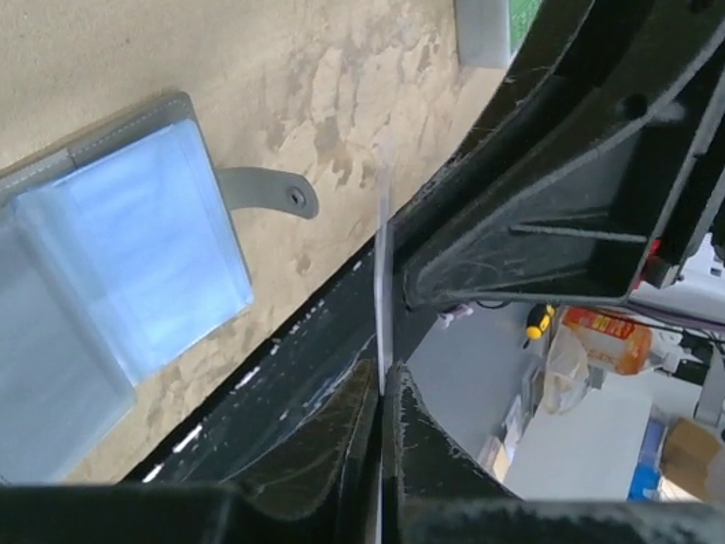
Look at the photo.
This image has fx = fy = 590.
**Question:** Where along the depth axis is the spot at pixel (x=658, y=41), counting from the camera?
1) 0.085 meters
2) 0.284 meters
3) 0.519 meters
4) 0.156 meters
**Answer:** 4

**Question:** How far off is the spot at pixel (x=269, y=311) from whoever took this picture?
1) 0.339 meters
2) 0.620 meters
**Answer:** 1

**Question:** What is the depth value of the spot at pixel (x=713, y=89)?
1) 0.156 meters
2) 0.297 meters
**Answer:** 1

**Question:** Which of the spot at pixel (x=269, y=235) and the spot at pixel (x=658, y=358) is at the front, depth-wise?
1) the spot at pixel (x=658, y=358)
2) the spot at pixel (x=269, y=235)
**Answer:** 2

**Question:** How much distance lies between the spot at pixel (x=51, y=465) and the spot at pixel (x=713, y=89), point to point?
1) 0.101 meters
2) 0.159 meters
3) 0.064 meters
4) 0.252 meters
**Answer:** 4

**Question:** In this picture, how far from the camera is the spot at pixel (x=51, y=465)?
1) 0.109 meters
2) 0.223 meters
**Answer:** 2

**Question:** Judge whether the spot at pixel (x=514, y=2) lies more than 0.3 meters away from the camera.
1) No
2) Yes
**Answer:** 2

